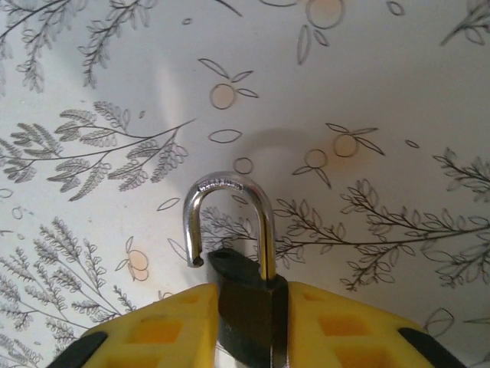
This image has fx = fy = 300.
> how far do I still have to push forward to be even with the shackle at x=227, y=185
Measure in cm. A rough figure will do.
1 centimeter
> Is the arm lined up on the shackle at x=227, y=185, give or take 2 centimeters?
no
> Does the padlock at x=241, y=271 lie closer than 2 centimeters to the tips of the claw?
yes
